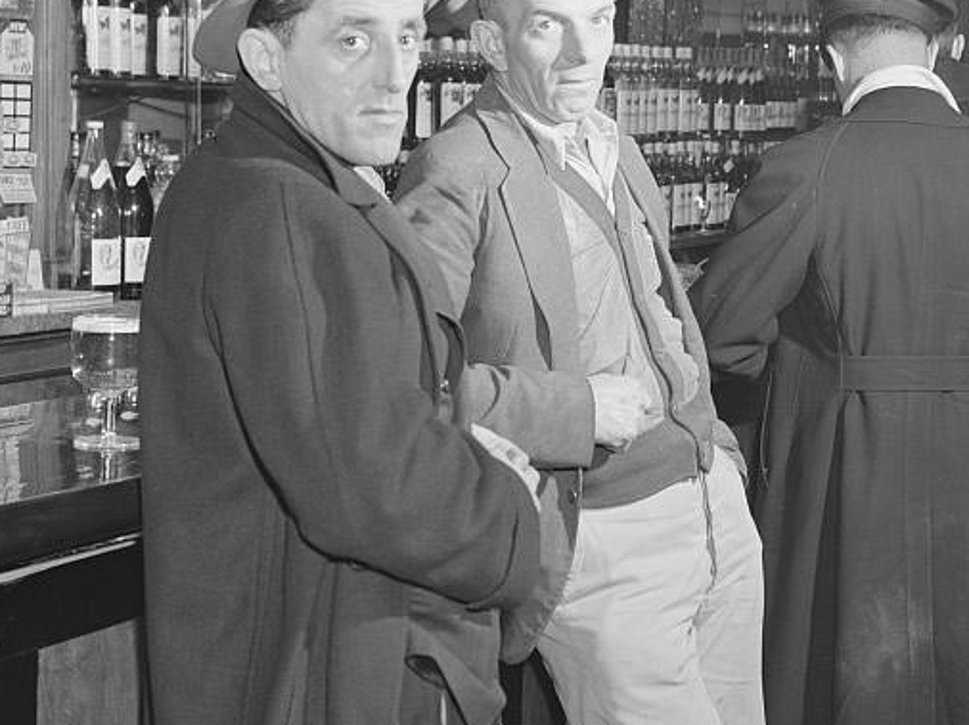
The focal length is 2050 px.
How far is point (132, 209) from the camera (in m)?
4.570
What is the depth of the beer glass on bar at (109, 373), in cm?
246.1
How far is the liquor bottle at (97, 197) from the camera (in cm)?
447.7
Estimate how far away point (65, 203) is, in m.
4.422
